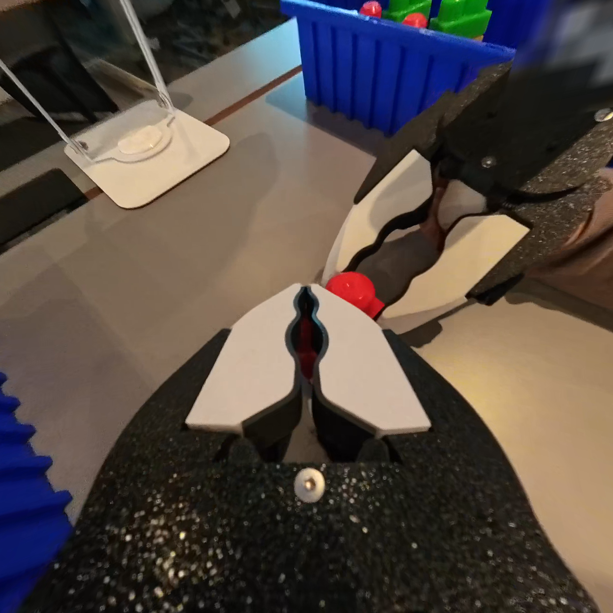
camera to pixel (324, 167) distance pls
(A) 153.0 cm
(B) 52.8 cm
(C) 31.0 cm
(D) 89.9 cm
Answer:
C
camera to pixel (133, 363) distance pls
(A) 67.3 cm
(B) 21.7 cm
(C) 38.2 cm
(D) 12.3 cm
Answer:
B
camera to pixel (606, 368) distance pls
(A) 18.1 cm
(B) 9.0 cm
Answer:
A
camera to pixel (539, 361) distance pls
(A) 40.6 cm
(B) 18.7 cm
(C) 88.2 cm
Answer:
B
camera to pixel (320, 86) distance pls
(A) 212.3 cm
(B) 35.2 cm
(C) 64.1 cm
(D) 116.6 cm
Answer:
B
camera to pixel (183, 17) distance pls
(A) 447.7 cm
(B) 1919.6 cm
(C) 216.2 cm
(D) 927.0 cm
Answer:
C
